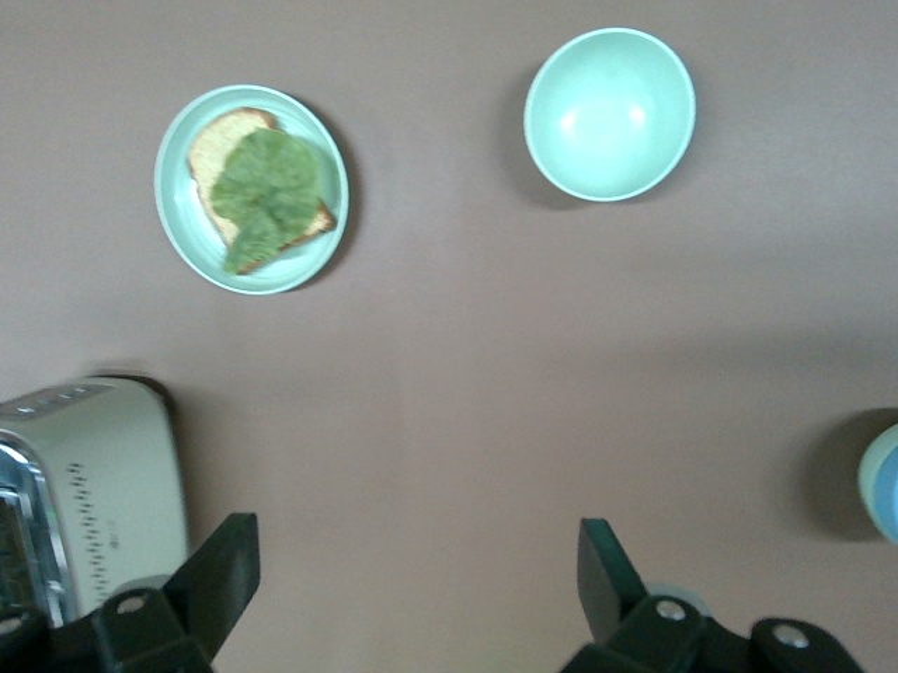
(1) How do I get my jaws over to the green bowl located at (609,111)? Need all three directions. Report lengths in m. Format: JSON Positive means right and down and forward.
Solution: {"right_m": 0.149, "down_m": -0.240, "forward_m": 0.342}
